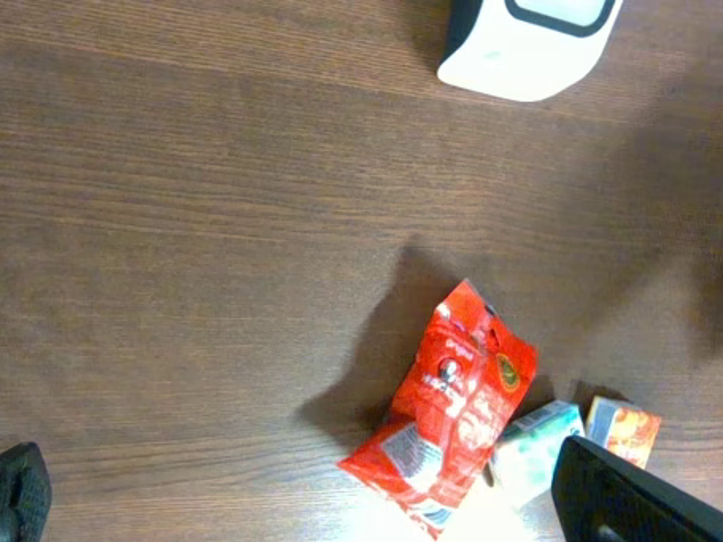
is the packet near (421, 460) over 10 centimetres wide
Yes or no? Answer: No.
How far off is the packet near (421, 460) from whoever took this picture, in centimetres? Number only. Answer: 33.9
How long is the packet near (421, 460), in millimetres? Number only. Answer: 144
